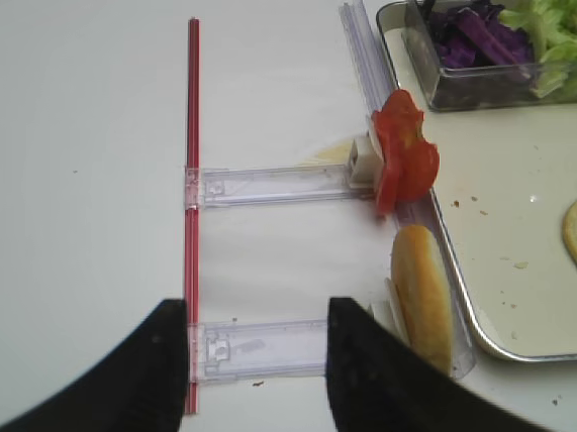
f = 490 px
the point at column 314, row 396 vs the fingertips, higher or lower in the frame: lower
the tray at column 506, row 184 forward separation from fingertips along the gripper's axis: 11.0 inches
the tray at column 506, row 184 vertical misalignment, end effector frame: down: 2.0 inches
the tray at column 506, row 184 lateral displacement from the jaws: right: 8.1 inches
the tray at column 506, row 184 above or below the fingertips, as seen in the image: above
